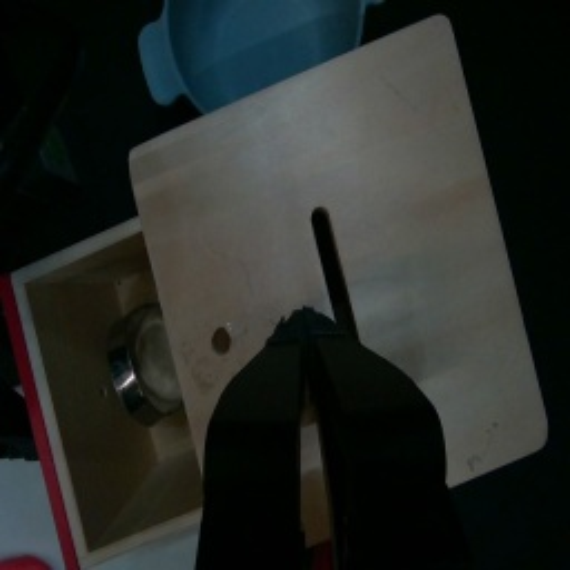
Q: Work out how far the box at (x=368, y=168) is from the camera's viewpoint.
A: 0.148 m
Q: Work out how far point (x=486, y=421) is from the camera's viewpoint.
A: 0.146 m
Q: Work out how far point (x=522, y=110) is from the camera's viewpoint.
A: 0.262 m
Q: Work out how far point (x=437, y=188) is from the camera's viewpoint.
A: 0.147 m
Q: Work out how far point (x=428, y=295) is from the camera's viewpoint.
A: 0.147 m
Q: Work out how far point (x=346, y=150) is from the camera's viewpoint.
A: 0.148 m
